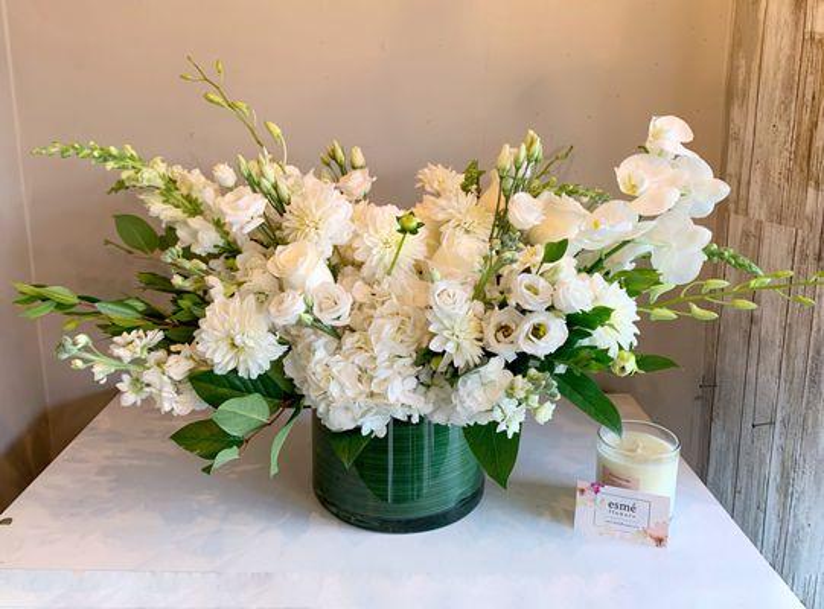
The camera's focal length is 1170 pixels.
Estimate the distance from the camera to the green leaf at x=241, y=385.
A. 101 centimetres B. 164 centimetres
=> A
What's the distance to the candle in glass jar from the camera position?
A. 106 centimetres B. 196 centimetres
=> A
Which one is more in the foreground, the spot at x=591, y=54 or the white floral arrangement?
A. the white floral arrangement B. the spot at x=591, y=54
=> A
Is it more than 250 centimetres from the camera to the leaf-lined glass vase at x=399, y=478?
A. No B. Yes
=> A
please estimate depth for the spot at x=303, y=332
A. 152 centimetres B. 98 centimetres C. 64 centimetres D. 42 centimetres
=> B
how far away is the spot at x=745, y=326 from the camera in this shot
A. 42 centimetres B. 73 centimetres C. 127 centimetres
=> C
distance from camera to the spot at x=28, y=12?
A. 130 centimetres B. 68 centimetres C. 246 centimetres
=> A
